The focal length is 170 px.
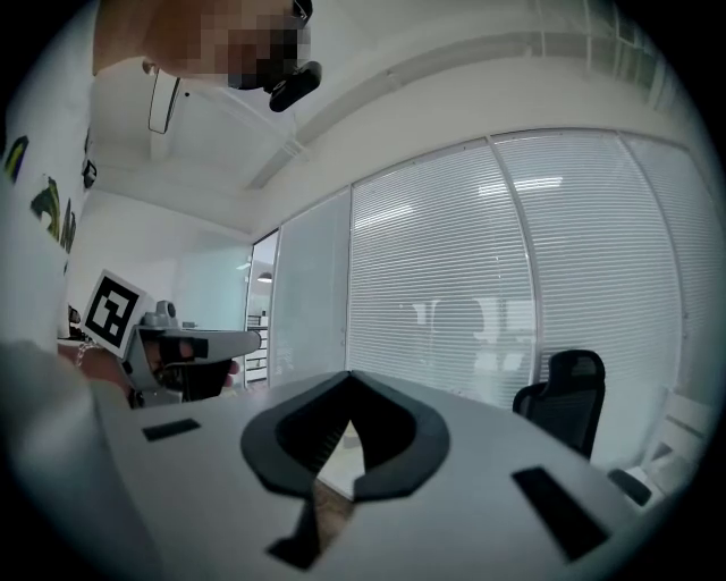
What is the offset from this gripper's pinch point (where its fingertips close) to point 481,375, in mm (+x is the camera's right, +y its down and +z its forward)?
(614, 379, 590)

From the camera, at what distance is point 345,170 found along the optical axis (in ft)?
4.630

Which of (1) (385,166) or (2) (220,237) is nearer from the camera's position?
(1) (385,166)

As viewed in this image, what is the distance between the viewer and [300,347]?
4.694 feet

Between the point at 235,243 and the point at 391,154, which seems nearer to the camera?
the point at 391,154

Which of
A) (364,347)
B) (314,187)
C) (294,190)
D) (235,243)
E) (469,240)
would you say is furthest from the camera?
(235,243)

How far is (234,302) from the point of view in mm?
2172

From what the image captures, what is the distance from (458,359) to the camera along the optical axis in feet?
2.533

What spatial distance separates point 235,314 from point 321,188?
2.094 meters

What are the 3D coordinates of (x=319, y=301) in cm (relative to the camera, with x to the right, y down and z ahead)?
(-33.0, 10.4, 136.8)

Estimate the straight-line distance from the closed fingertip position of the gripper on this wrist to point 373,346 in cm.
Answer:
100.1

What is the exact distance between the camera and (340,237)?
4.392 feet

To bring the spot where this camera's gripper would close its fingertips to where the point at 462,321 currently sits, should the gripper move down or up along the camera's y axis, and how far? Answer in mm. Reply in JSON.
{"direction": "down", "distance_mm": 117}

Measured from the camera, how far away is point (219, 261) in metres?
1.997

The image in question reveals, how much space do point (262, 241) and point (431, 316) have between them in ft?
8.329

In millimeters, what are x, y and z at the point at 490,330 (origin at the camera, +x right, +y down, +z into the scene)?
(642, 208, 710)

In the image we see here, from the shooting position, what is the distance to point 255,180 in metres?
2.229

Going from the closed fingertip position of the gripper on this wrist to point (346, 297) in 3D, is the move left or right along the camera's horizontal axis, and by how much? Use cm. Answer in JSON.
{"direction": "left", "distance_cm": 8.8}

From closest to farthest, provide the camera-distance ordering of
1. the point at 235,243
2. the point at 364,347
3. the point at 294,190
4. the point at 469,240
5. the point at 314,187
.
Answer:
the point at 469,240
the point at 364,347
the point at 314,187
the point at 294,190
the point at 235,243

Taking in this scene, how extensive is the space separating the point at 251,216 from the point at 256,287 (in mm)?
1169

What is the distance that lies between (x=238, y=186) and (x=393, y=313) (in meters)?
2.991

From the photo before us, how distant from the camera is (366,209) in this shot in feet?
4.068

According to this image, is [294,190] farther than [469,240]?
Yes

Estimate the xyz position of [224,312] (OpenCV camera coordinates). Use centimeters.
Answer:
(-190.8, 34.0, 203.1)

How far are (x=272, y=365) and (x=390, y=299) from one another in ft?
4.979

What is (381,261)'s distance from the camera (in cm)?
111.0

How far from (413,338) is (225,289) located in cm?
249.6
